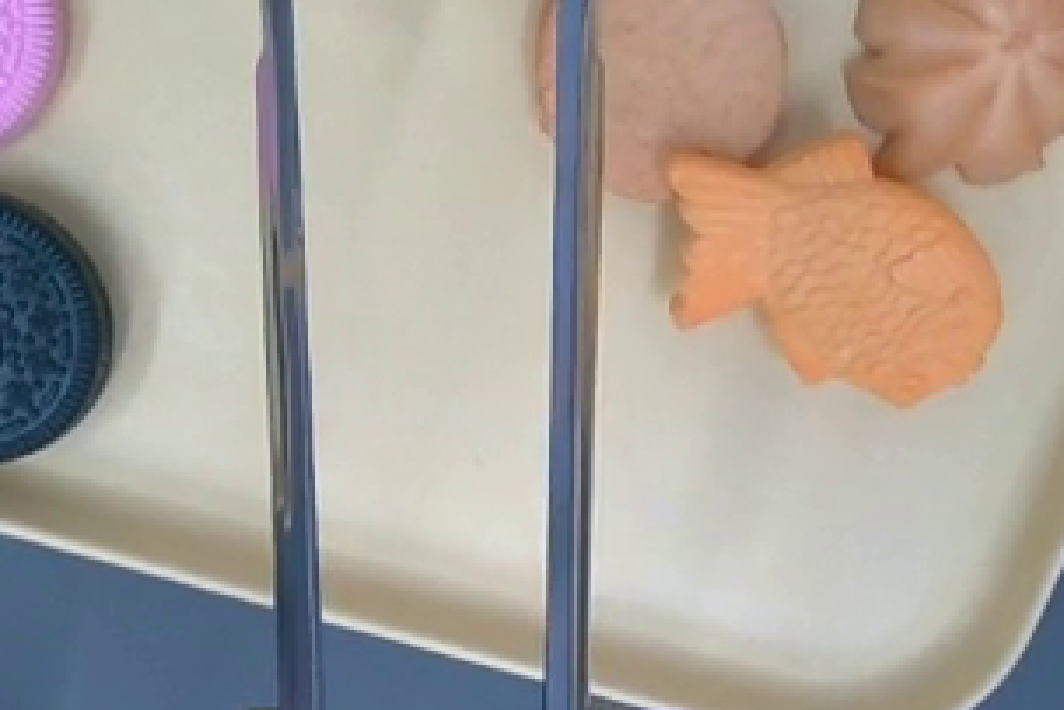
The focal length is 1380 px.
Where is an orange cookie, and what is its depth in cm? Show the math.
Pixel: (687, 15)
Opposite edges: (603, 62), (785, 62)
Size in pixels = 785 - 603 = 182 px
Actual size ≈ 3.0 cm
Depth = focal length · actual size / size in pixels = 1380 · 3.0 / 182 = 22.7 cm
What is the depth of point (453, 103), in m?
0.231
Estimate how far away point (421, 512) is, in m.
0.254
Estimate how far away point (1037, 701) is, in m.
0.270
